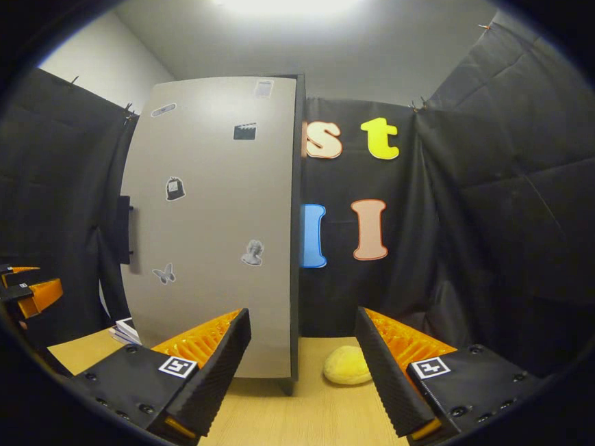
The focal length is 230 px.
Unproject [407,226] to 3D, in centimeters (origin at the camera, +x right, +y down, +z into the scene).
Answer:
(50.8, 2.2, 92.4)

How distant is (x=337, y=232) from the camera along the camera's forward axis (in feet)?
3.063

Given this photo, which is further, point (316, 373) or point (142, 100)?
point (142, 100)

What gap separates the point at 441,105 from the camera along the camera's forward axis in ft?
2.319

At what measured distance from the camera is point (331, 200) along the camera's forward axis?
0.950 meters

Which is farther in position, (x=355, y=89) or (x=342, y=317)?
(x=355, y=89)

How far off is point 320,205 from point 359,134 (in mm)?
476

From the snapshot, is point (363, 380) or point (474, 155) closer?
point (363, 380)

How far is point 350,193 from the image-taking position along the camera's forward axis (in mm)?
955

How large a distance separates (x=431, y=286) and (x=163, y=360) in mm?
1085

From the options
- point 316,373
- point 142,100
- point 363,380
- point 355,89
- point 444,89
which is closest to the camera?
point 363,380

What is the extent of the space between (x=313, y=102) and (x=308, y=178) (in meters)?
0.545

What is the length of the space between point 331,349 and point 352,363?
0.225m

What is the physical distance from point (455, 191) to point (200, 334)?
0.947 m

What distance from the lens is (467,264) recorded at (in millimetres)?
651

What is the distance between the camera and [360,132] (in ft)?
3.272

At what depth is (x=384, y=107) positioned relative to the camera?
3.336ft

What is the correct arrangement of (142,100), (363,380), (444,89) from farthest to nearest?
(142,100) → (444,89) → (363,380)

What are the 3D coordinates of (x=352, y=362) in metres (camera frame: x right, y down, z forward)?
(0.149, 0.447, 0.481)

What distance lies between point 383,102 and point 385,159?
449 millimetres

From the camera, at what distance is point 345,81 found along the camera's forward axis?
1079mm

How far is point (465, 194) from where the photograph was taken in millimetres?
637

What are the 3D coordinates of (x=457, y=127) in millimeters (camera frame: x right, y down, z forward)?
(644, -439, 628)
